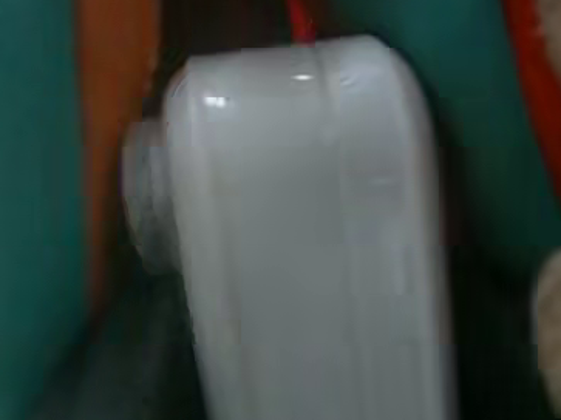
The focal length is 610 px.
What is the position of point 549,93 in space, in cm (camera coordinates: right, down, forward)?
(2.8, -1.2, 6.6)

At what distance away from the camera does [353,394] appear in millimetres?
63

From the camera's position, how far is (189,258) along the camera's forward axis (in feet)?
0.207

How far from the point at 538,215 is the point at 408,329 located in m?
0.021

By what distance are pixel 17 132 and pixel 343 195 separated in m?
0.036

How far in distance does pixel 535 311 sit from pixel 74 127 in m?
0.053

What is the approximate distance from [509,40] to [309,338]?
0.038 metres

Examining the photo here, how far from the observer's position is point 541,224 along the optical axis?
2.76 inches

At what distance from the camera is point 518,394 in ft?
0.207

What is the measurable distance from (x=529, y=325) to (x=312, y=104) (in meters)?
0.032

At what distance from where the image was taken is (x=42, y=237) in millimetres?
66

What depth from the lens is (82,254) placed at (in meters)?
0.068

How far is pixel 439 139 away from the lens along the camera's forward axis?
7.1 centimetres

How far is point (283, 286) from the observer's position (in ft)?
0.203

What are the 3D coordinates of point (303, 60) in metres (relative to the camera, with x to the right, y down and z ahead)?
(0.002, -0.016, 0.068)

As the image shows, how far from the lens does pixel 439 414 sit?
6.4cm

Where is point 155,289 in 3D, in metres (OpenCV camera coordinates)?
(-0.014, 0.009, 0.069)

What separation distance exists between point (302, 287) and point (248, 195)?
0.011 meters
